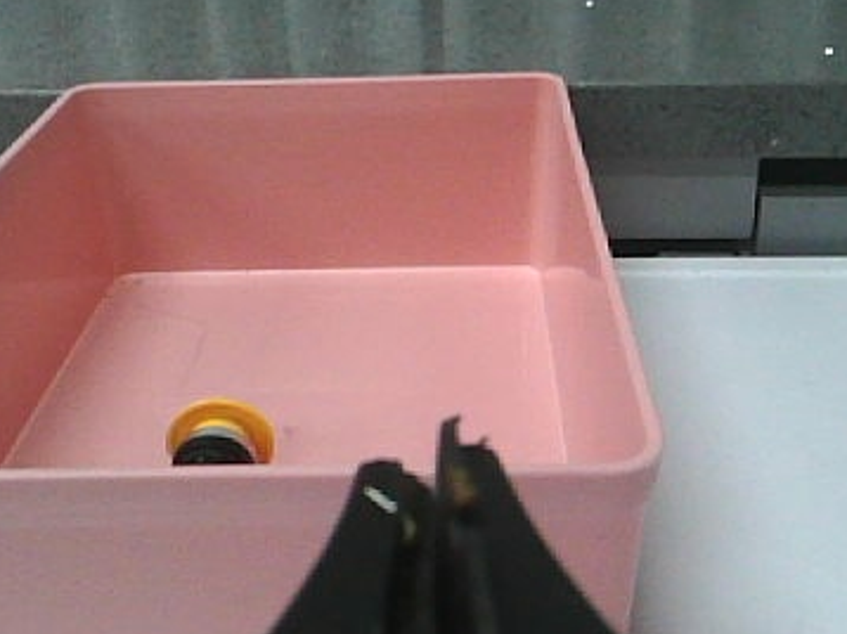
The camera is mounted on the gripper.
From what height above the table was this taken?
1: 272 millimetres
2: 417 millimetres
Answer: 1
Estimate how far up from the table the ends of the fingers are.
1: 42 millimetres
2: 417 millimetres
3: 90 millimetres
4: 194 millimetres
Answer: 4
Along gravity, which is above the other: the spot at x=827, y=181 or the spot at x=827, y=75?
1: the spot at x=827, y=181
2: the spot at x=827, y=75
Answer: 2
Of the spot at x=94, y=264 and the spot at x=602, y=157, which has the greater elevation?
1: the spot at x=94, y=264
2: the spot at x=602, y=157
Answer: 2
